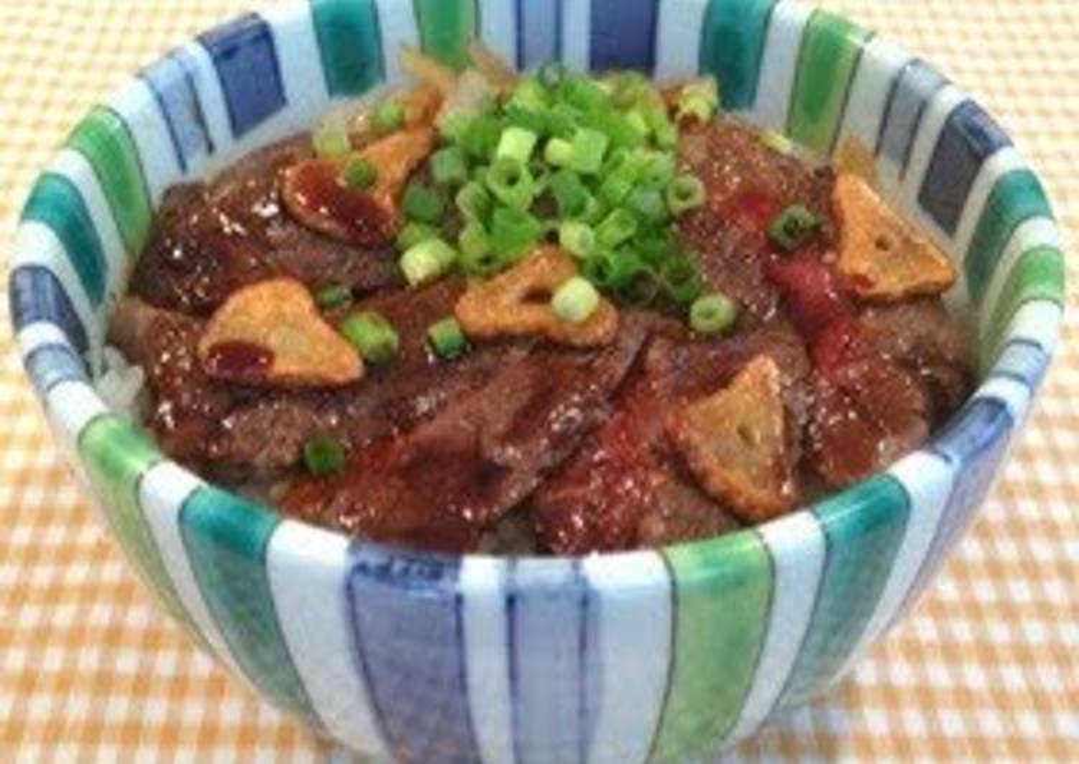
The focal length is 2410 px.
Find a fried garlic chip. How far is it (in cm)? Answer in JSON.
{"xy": [276, 341], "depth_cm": 35.2}
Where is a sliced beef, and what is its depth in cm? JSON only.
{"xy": [473, 450], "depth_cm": 34.2}
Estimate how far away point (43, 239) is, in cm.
34.5
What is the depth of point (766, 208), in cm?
37.7
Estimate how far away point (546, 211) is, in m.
0.372
